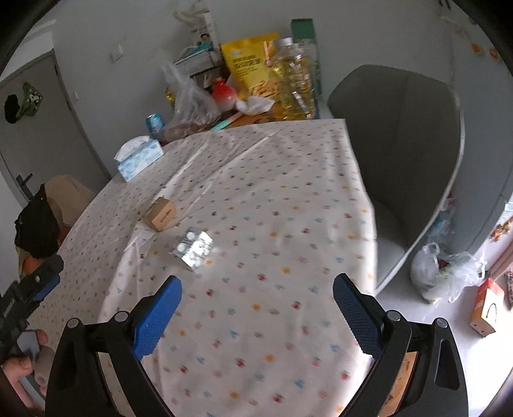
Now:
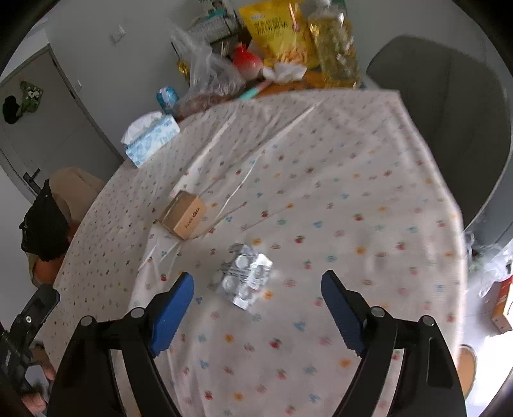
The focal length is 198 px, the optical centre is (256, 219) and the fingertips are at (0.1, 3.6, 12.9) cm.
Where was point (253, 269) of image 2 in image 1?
[197, 241]
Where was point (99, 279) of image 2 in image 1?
[90, 264]
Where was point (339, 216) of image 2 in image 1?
[262, 213]
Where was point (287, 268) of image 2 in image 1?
[222, 245]
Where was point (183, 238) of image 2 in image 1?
[159, 230]
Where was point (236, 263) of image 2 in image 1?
[187, 236]
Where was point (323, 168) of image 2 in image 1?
[260, 182]
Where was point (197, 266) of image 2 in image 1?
[166, 246]
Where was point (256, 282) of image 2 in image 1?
[199, 250]
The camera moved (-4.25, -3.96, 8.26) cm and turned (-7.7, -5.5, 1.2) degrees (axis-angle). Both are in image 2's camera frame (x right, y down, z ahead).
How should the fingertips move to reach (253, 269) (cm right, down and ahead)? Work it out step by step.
Same point in image 1: (197, 241)
Lens distortion: small
Without the rotation = (197, 241) rotated by (7.7, 5.5, -1.2) degrees = (218, 215)
Shift in y = 215 - 269 = -54 px
Pixels from centre = 215 - 219 = -4 px
Depth = (focal length · move down - pixels from centre · move ahead) / shift = (198 · (-3.96) - (-4) · 8.26) / (-54) = (-784.08 - (-33.04)) / (-54) = -751.04 / (-54) = 13.9 cm
Right of the camera = (x - centre x) · depth / focal length = (253 - 256) · 13.9 / 198 = -0.2 cm
Down from the camera = (y - centre y) · depth / focal length = (269 - 219) · 13.9 / 198 = 3.5 cm
From the fingertips = (right, down, depth) - fingertips = (-0.2, 3.5, 13.9) - (0.1, 3.6, 12.9) = (-0.3, -0.1, 1.0) cm
Between the fingers? maybe
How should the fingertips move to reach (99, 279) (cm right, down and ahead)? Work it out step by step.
Same point in image 1: (90, 264)
Lens distortion: large, but it has little effect on this depth
Without the rotation = (90, 264) rotated by (7.7, 5.5, -1.2) degrees = (124, 237)
Shift in y = 237 - 279 = -42 px
Pixels from centre = 237 - 219 = 18 px
Depth = (focal length · move down - pixels from centre · move ahead) / shift = (198 · (-3.96) - 18 · 8.26) / (-42) = (-784.08 - 148.68) / (-42) = -932.76 / (-42) = 22.2 cm
Right of the camera ≈ -24.1 cm
Down from the camera ≈ 9.1 cm
From the fingertips = (right, down, depth) - fingertips = (-24.1, 9.1, 22.2) - (0.1, 3.6, 12.9) = (-24.2, 5.5, 9.3) cm
Between the fingers? no
